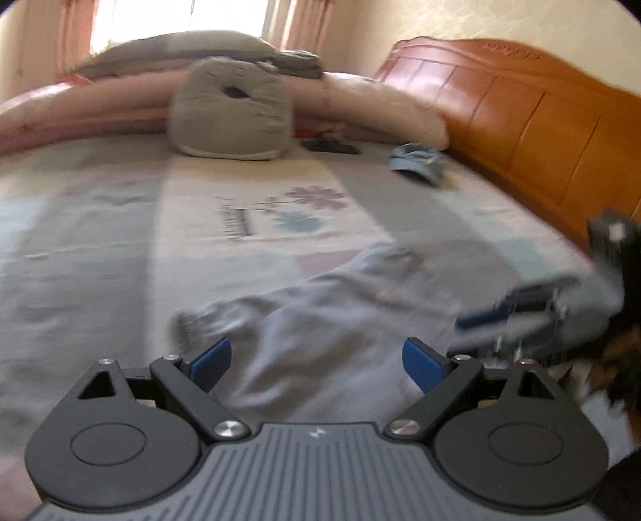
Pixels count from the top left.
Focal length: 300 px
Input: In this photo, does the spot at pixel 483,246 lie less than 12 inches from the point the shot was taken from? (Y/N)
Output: N.
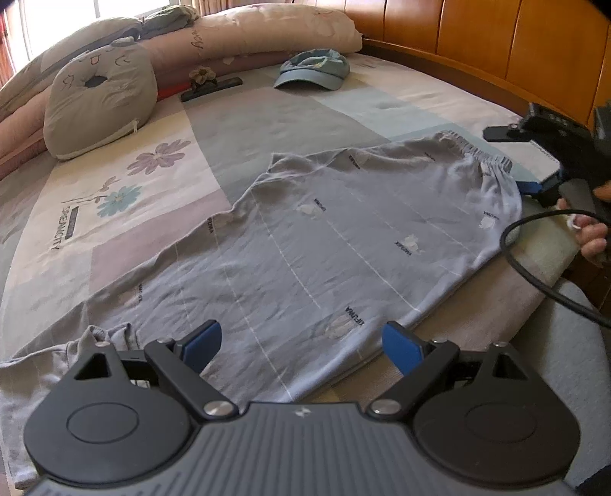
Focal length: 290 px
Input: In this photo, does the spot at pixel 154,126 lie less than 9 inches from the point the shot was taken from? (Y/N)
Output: N.
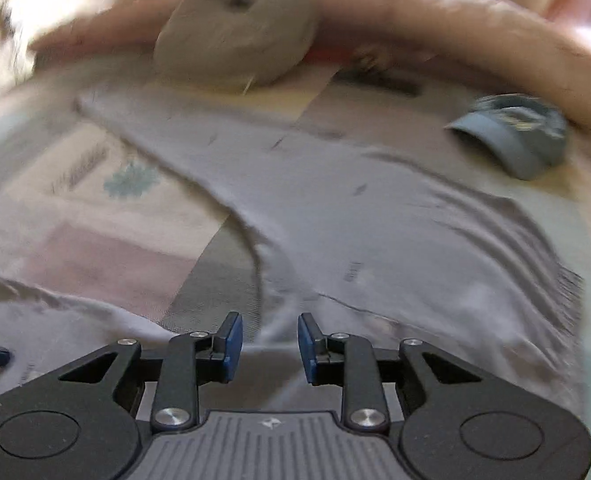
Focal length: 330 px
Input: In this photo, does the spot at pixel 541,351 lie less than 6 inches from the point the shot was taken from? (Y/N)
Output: N.
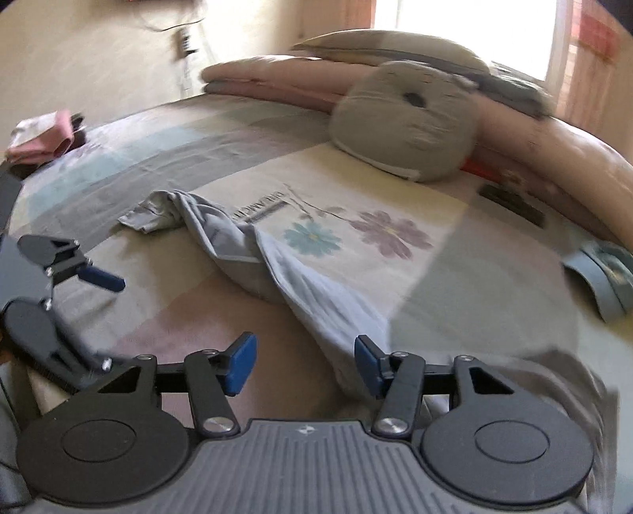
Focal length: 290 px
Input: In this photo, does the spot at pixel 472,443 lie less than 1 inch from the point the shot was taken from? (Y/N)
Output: N.
